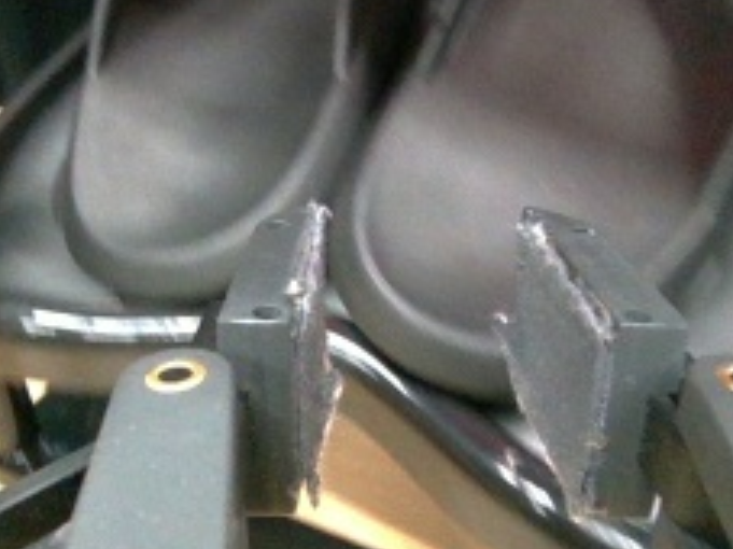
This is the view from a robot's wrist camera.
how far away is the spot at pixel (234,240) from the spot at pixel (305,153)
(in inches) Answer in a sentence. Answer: The real-world distance between the spot at pixel (305,153) and the spot at pixel (234,240) is approximately 1.2in.
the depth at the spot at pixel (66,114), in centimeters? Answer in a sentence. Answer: The distance between the lens and the spot at pixel (66,114) is 23.5cm.
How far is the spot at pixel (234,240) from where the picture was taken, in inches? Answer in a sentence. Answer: The range from the camera to the spot at pixel (234,240) is 7.4in.
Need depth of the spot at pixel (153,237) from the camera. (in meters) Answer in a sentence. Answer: The range from the camera to the spot at pixel (153,237) is 0.193m.
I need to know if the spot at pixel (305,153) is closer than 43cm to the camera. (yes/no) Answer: Yes.
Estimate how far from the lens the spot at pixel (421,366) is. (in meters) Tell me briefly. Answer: The spot at pixel (421,366) sits 0.165m from the camera.
